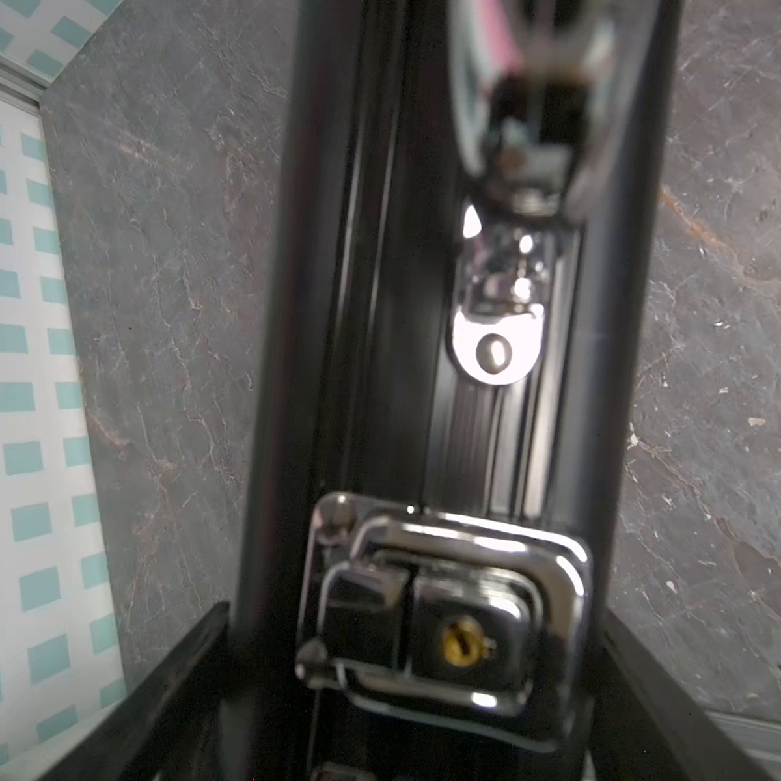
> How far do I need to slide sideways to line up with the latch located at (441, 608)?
0.5cm to the right.
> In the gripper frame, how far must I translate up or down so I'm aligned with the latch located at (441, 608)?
3.1cm up.
